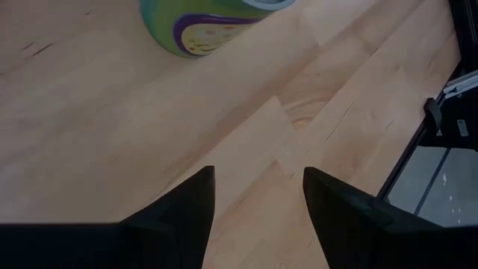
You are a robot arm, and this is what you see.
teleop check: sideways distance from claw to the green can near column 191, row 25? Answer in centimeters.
Left 3.6 centimeters
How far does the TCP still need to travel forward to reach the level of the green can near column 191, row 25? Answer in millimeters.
45 millimeters
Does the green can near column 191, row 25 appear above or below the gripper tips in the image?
Above
